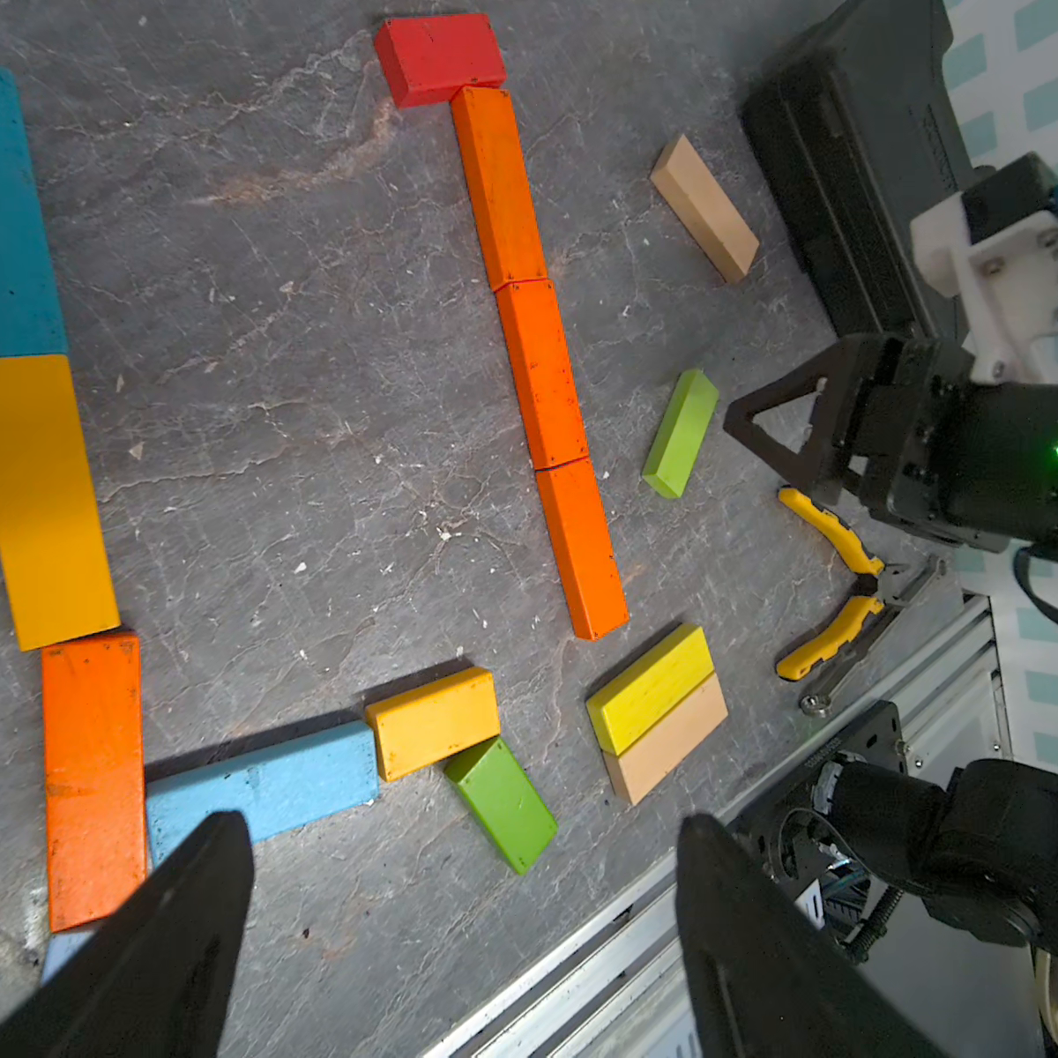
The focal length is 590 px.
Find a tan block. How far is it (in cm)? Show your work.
Position in the image: (695, 196)
Opposite edges: (664, 152), (749, 269)
Size in the image = sqrt((749 - 664)**2 + (269 - 152)**2) = 145 px
Physical size ~ 9.4 cm
Distance from the camera = focal length * physical size / size in the image = 590 * 9.4 / 145 = 38.2 cm
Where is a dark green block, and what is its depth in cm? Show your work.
Position in the image: (483, 769)
Opposite edges: (479, 821), (532, 785)
Size in the image = sqrt((532 - 479)**2 + (821 - 785)**2) = 64 px
Physical size ~ 3.0 cm
Distance from the camera = focal length * physical size / size in the image = 590 * 3.0 / 64 = 27.7 cm
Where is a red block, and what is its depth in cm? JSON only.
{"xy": [436, 53], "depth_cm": 27.9}
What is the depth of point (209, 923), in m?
0.084
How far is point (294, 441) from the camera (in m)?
0.253
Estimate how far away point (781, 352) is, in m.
0.429
